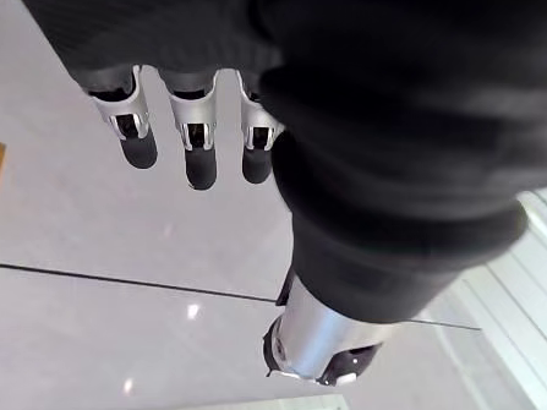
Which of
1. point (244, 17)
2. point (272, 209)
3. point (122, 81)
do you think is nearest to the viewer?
point (244, 17)

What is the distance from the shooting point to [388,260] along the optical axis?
0.11 m

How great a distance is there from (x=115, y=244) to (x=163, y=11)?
54.7cm

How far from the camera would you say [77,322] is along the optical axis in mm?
448

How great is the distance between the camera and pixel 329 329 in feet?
0.57

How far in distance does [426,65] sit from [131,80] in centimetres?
12.1

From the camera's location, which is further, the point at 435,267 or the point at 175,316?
the point at 175,316

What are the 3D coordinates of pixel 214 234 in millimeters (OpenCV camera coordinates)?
(-123, 62, 752)

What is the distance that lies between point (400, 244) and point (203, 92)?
11.4cm

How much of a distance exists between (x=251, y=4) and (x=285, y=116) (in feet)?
0.08

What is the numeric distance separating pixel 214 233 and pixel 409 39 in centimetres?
70.6

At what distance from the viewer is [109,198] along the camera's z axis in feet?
2.09

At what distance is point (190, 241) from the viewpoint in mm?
689

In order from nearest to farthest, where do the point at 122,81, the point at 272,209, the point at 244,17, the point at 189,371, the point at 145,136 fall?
1. the point at 244,17
2. the point at 122,81
3. the point at 145,136
4. the point at 189,371
5. the point at 272,209

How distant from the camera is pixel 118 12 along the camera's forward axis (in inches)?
3.56

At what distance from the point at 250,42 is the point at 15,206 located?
1.824ft

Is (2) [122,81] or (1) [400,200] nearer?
(1) [400,200]

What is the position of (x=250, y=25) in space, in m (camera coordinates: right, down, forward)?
(-0.006, -0.041, 0.087)

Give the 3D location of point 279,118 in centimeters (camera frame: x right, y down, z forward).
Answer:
(0.1, -2.1, 9.5)

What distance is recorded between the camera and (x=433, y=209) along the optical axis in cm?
9.9

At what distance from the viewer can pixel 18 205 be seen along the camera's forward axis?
515 mm

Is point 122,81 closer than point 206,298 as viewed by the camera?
Yes

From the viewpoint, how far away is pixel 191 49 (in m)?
0.10
